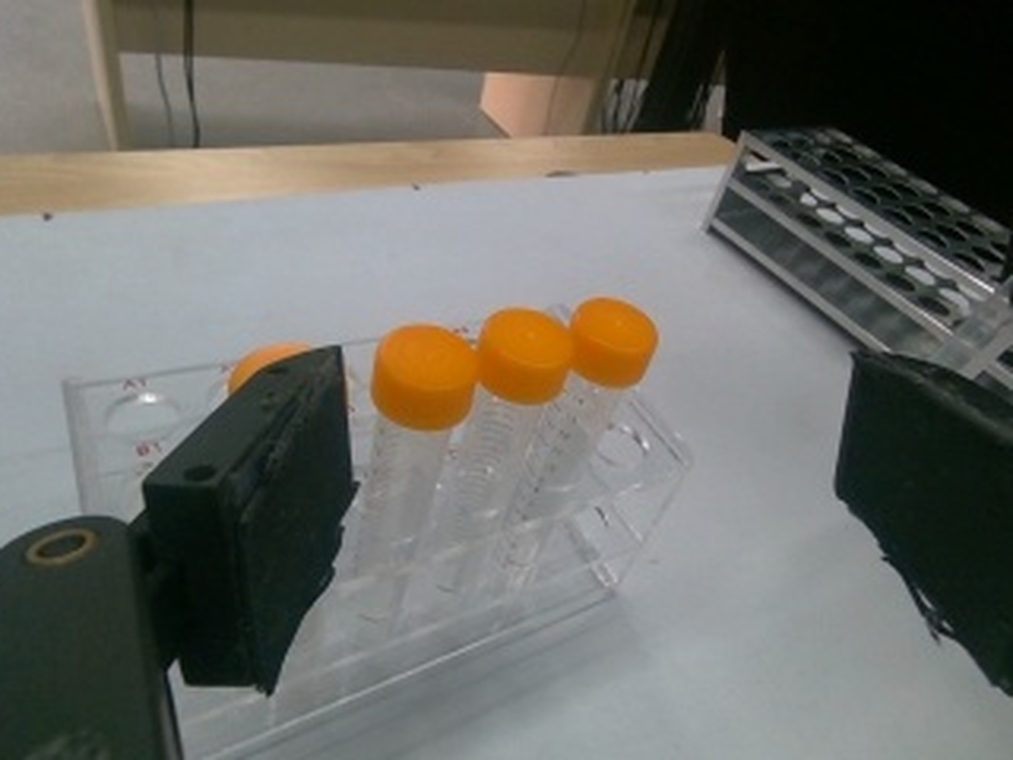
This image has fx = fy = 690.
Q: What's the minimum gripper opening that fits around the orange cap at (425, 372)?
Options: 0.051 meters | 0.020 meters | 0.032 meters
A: 0.020 meters
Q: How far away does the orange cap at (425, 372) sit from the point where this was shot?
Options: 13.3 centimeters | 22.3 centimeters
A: 13.3 centimeters
